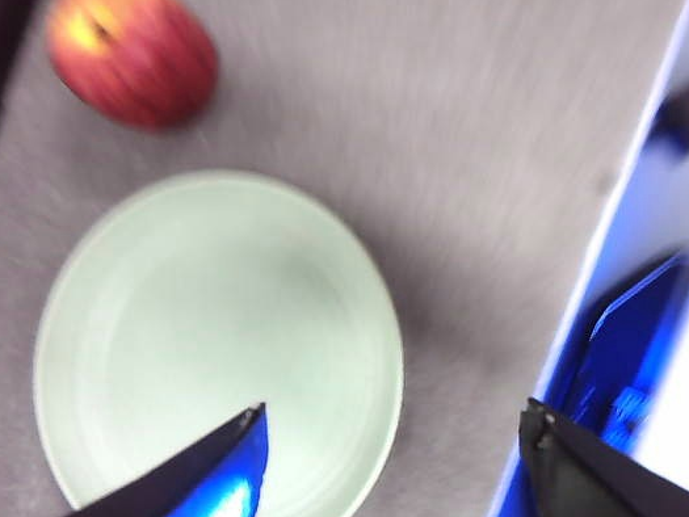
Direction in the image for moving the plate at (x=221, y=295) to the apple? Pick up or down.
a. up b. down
a.

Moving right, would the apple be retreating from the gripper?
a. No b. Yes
a.

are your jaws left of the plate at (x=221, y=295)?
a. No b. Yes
a.

